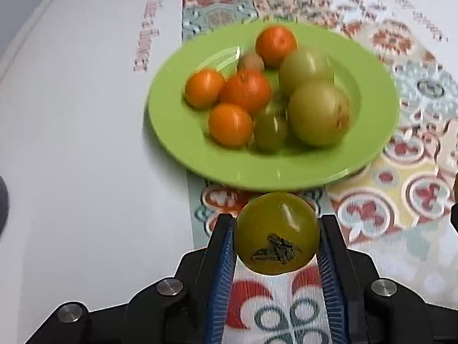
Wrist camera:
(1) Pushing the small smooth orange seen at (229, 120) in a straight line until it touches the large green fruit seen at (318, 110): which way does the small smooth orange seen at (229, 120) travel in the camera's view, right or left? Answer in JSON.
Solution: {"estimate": "right"}
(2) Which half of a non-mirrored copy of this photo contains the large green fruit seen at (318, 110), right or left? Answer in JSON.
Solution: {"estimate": "right"}
